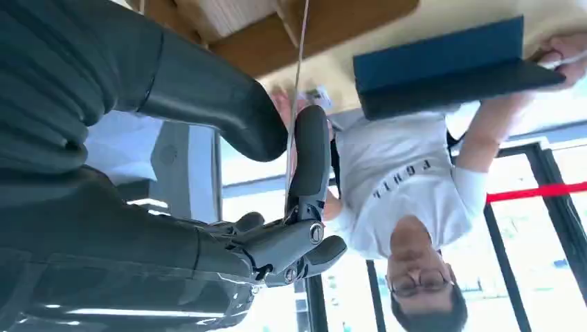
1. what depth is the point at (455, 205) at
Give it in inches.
30.6
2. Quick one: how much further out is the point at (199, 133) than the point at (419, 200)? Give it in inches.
23.2
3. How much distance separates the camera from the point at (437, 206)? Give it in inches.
31.0
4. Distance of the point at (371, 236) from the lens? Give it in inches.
33.2
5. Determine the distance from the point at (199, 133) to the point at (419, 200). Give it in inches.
39.6
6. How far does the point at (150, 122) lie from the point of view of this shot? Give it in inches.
73.1
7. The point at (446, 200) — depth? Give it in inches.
30.8
